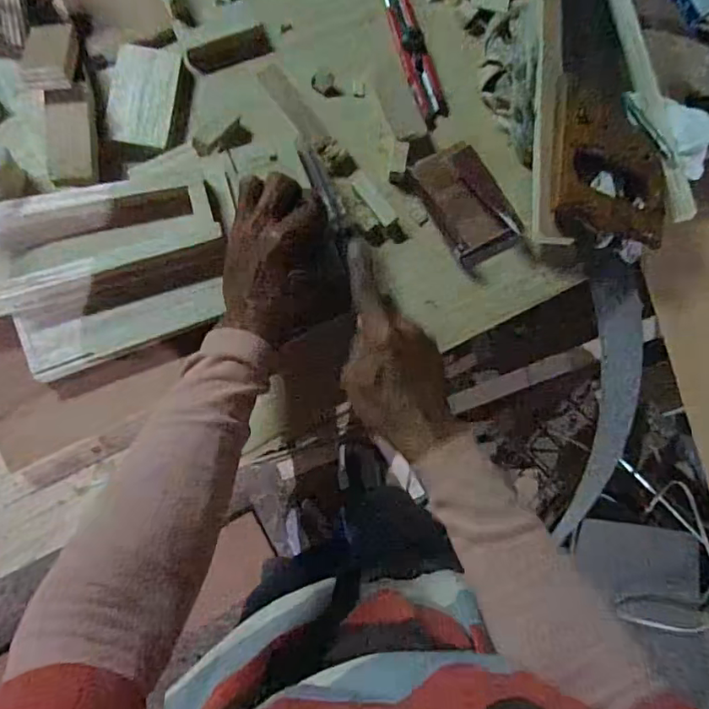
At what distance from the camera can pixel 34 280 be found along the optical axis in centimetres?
40.4

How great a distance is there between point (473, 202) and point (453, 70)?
0.152 metres

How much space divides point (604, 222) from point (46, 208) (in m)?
0.484

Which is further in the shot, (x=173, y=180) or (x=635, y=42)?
(x=635, y=42)

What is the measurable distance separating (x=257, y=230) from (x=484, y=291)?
22.2 cm

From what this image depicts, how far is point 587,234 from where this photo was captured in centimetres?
48.9

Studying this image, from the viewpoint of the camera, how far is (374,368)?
37.4 cm

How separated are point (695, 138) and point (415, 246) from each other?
28.5 centimetres

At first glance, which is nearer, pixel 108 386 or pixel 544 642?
pixel 544 642

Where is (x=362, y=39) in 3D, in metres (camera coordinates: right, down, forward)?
(0.009, -0.317, 0.526)

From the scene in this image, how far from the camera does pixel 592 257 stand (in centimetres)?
50.1

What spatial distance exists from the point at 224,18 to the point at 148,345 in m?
0.330

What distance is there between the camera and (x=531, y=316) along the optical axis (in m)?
0.504

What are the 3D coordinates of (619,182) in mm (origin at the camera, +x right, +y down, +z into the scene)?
(253, -164, 492)

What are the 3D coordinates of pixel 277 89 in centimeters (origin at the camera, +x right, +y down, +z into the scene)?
(-7.5, -26.0, 51.4)

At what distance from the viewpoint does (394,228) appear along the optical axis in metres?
0.496

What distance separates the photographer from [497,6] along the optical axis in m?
0.539

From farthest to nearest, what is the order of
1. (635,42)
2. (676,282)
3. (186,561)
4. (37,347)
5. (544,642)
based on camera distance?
(676,282), (635,42), (37,347), (544,642), (186,561)

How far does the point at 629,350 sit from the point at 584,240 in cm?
13.7

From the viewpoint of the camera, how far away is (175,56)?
49.5cm

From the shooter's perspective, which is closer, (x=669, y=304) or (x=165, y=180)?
(x=165, y=180)

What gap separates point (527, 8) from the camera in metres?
0.531

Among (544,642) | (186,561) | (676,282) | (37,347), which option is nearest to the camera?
(186,561)
